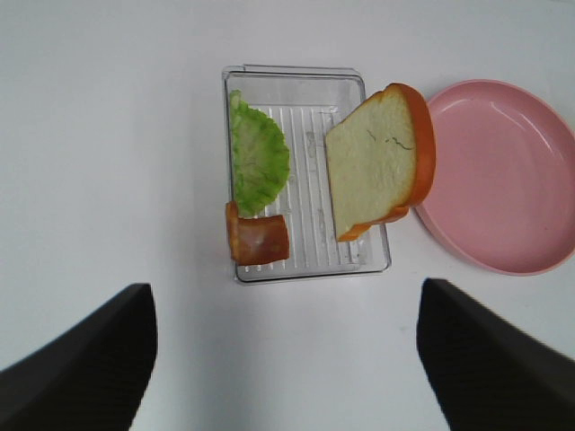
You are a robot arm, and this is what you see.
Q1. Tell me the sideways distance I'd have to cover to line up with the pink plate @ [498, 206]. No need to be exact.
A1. right by 23 cm

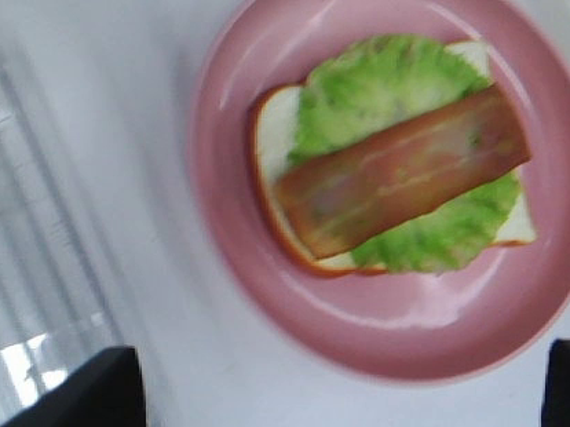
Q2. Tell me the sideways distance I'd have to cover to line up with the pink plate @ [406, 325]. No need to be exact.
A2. right by 3 cm

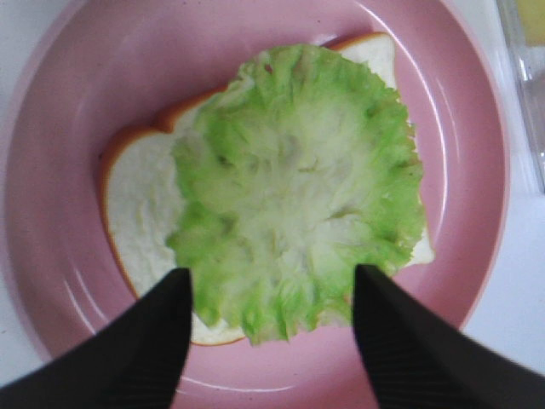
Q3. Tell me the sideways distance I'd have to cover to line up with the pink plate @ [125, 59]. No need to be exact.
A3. left by 5 cm

